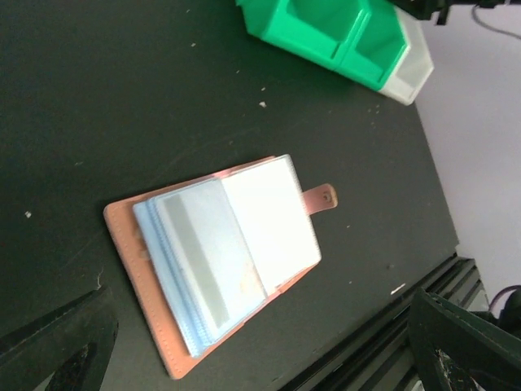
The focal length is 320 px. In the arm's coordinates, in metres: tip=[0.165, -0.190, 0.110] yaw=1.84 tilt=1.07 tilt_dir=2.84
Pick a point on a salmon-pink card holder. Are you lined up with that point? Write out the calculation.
Salmon-pink card holder: at (221, 261)
Spot straight below the gripper: (121, 315)
Error right in the image ≈ 0.054 m
Error up in the image ≈ 0.035 m
Image right, in the arm's axes = (cos(yaw), sin(yaw)) = (cos(1.84), sin(1.84)) = (-0.266, 0.964)
Image up, in the arm's axes = (-sin(yaw), cos(yaw)) = (-0.964, -0.266)
Move = error right × image right + error up × image up = 0.054 × (-0.266, 0.964) + 0.035 × (-0.964, -0.266) = (-0.048, 0.043) m
Target = tip + move = (0.165, -0.190) + (-0.048, 0.043) = (0.117, -0.147) m
Length of the move = √((-0.048)² + 0.043²) = 0.064 m
Lined up (within 0.02 m)? 0.064 ≥ 0.02, so no
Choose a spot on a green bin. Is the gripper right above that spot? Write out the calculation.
Green bin: at (326, 37)
Spot straight below the gripper: (121, 315)
Error right in the image ≈ 0.144 m
Error up in the image ≈ 0.275 m
Image right, in the arm's axes = (cos(yaw), sin(yaw)) = (cos(1.84), sin(1.84)) = (-0.266, 0.964)
Image up, in the arm's axes = (-sin(yaw), cos(yaw)) = (-0.964, -0.266)
Move = error right × image right + error up × image up = 0.144 × (-0.266, 0.964) + 0.275 × (-0.964, -0.266) = (-0.303, 0.066) m
Target = tip + move = (0.165, -0.190) + (-0.303, 0.066) = (-0.138, -0.124) m
Length of the move = √((-0.303)² + 0.066²) = 0.310 m
Lined up (within 0.02 m)? 0.310 ≥ 0.02, so no
